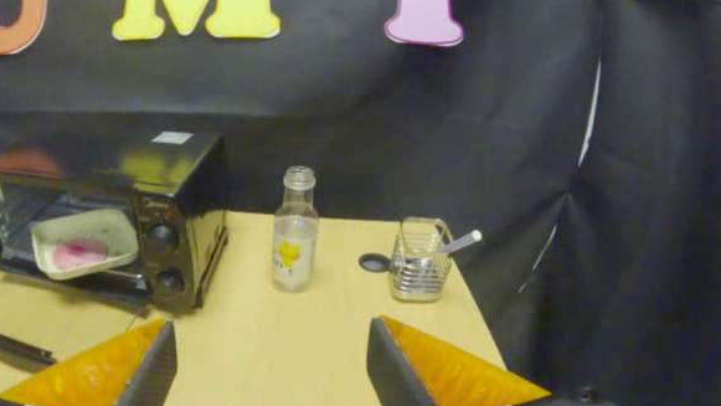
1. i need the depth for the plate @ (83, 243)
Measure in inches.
16.6
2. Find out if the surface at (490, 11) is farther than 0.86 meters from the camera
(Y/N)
N.
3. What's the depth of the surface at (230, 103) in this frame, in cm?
70.1
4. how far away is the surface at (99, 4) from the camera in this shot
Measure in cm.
57.4
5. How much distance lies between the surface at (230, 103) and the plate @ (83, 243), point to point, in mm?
414
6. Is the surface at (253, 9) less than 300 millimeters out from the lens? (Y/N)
N.
